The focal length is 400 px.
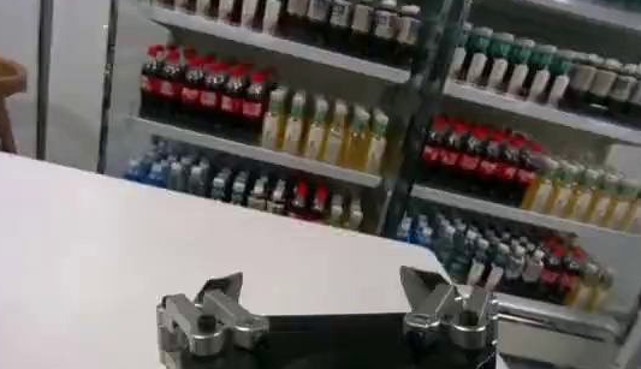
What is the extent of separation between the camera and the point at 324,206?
1.433 m

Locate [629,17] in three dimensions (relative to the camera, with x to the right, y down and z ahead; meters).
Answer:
(0.990, -0.534, 1.294)

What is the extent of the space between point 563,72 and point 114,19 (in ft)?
4.691

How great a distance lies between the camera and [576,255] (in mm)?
1538

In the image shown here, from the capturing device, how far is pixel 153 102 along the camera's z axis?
1.349 metres

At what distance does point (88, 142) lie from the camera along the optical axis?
1.950 meters

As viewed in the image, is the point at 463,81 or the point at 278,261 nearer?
the point at 278,261

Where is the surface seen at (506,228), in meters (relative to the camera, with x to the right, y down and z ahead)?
(0.766, 0.184, 1.638)

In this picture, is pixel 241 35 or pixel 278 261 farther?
pixel 241 35

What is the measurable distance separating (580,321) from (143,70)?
1.800 meters

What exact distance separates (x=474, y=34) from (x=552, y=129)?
677 millimetres

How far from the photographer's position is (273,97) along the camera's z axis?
133.8 cm

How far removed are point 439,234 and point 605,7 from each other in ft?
3.008

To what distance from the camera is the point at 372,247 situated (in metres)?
0.634

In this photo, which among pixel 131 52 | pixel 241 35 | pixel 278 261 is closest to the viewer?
pixel 278 261

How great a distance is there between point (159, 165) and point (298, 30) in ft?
2.201

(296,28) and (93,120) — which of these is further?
(93,120)

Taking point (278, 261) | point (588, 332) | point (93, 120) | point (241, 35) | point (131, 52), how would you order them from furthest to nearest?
point (93, 120) → point (131, 52) → point (588, 332) → point (241, 35) → point (278, 261)

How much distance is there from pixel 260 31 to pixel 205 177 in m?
0.531

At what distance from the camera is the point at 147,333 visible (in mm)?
338

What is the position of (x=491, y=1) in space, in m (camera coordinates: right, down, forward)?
(0.577, -0.616, 1.362)

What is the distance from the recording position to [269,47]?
4.235ft

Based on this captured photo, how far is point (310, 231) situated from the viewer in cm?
63.4
